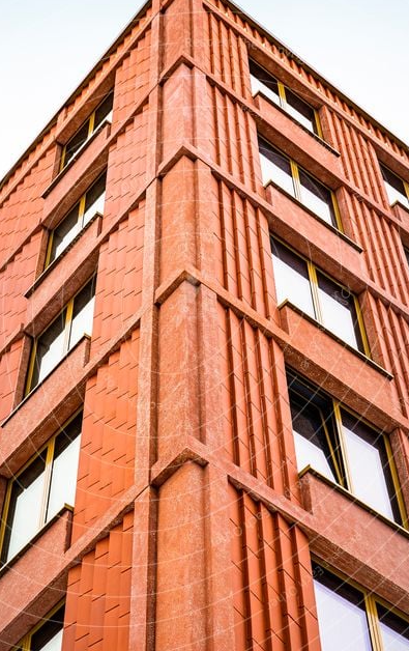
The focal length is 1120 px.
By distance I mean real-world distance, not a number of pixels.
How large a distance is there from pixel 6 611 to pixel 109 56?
539 inches

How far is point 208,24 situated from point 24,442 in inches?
380

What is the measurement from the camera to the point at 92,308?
1826cm

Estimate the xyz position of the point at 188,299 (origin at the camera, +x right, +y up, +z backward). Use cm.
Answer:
(-20, 34, -1455)

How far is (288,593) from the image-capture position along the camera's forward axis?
12212 mm

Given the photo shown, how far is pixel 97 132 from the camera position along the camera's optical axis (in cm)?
2199

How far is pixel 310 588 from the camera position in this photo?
41.5 ft

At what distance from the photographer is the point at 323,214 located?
2153cm

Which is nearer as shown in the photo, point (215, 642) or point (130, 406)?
point (215, 642)

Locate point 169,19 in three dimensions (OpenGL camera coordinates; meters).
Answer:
(-0.70, 6.08, -22.33)

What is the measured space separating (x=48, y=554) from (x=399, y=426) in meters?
5.90

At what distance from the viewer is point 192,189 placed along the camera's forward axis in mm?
16723

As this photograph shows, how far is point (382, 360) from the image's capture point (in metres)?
18.4

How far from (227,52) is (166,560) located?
1288 cm

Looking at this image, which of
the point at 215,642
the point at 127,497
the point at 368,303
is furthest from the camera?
the point at 368,303

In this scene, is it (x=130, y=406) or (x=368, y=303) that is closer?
(x=130, y=406)

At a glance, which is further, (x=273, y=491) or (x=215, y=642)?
(x=273, y=491)

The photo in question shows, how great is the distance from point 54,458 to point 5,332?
4.55 metres

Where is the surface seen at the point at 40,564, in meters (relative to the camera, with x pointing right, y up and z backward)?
(-2.09, -3.05, -14.31)

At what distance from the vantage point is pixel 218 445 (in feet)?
42.3

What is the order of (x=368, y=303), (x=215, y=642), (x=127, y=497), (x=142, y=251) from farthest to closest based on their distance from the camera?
(x=368, y=303)
(x=142, y=251)
(x=127, y=497)
(x=215, y=642)

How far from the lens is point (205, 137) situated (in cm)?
1823

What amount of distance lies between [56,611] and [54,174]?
39.5ft
